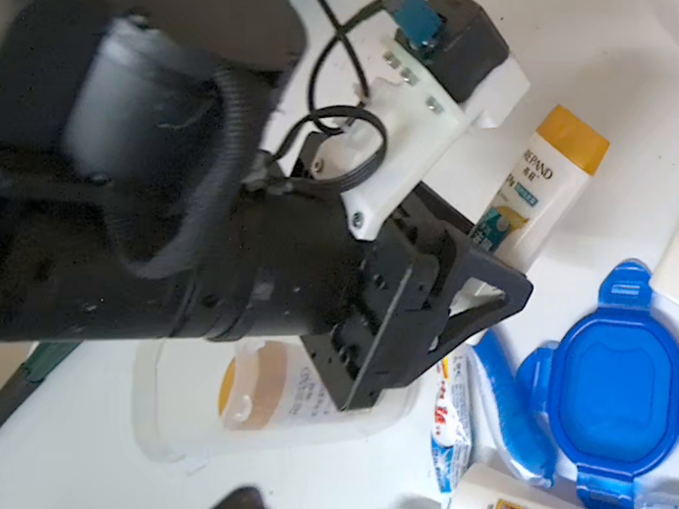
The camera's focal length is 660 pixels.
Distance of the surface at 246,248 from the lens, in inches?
10.6 inches

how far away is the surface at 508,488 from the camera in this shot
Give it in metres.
0.385 metres

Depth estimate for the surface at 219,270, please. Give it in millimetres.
266 millimetres

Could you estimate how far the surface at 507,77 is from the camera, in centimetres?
27.2 centimetres

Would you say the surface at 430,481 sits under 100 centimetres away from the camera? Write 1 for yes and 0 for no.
1

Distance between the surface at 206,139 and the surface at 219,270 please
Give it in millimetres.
75 millimetres

